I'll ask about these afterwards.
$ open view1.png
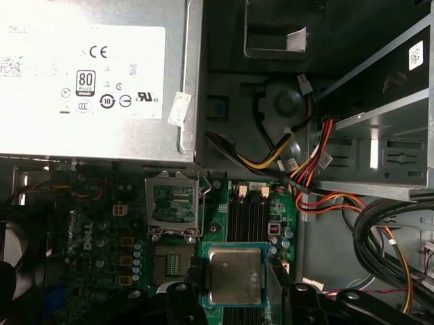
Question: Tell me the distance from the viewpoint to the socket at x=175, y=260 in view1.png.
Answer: roughly 258 mm

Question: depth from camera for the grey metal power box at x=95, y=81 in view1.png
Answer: roughly 121 mm

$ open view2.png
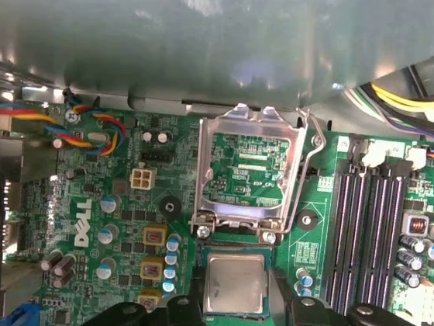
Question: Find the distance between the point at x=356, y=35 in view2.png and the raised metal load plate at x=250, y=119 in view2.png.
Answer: roughly 81 mm

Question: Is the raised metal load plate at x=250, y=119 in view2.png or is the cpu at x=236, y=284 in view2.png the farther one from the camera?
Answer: the cpu

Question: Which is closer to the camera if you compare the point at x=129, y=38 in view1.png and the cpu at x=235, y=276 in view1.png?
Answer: the point at x=129, y=38 in view1.png

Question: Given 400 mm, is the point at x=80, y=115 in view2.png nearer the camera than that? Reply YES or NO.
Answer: YES

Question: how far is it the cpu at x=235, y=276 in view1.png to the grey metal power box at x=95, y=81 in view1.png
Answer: roughly 126 mm

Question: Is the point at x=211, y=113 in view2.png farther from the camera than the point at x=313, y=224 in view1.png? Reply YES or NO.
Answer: NO

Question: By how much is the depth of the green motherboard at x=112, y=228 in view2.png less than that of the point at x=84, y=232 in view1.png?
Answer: 93 mm

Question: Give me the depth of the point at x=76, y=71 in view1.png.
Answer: roughly 121 mm

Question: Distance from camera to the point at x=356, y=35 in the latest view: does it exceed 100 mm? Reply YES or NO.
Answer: NO

